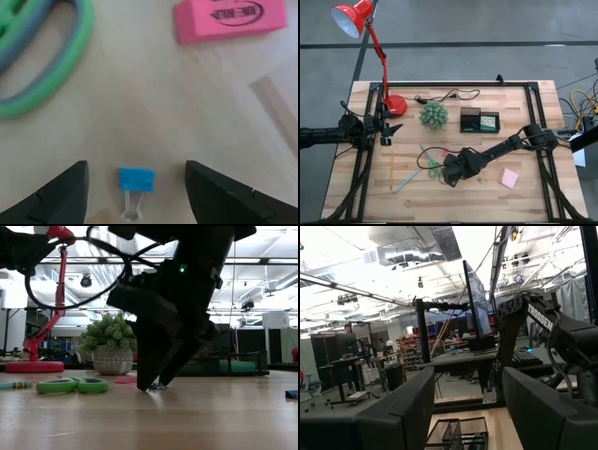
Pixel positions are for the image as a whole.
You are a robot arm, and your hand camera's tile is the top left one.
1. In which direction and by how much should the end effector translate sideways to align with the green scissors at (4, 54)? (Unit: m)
Left by 0.063 metres
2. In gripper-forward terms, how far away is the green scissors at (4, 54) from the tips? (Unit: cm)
Approx. 1.7 centimetres
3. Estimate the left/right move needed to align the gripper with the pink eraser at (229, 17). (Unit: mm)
Right by 40 millimetres
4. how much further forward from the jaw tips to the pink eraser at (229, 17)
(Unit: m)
Approx. 0.025 metres
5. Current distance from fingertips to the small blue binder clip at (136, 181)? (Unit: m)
Approx. 0.007 metres
